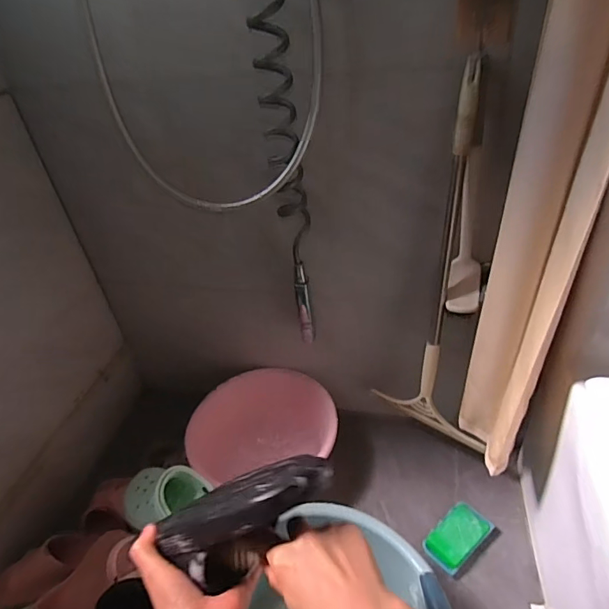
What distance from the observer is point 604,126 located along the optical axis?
458 mm

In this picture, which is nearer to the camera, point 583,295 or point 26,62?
point 583,295

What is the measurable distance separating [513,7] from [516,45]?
0.134 ft

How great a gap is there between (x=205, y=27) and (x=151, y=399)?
2.690 ft

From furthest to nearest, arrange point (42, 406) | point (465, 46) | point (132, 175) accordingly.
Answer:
point (42, 406)
point (132, 175)
point (465, 46)

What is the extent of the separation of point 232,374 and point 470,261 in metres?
0.61

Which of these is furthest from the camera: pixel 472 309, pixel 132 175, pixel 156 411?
pixel 156 411

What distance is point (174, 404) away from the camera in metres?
1.13

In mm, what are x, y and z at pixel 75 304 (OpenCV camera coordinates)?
(-480, -1, 966)

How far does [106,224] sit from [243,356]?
0.41 metres

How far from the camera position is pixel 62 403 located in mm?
946

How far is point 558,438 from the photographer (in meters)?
0.68

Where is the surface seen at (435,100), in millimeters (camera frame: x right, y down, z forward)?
(182, -284, 642)

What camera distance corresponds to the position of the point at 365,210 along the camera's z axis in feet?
2.58

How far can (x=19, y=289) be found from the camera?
0.85 meters

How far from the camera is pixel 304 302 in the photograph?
2.807 feet

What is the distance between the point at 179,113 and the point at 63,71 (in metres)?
0.21

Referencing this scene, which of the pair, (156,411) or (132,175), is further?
(156,411)

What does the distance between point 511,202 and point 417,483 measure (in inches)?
24.24

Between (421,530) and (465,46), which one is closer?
(465,46)

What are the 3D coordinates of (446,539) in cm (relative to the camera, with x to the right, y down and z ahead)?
(25.3, 42.0, 82.3)

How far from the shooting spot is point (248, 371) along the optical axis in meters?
1.09

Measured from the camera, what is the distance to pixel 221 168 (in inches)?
29.98
